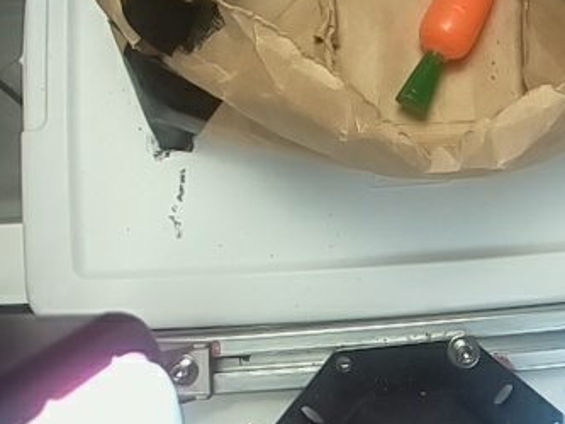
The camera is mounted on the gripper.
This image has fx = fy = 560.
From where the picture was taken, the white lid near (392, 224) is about 282mm away.
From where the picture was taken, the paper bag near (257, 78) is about 173mm away.
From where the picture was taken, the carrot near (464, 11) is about 256mm away.
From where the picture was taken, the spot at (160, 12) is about 174mm away.
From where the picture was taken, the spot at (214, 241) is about 297mm away.
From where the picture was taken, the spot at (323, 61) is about 280mm away.
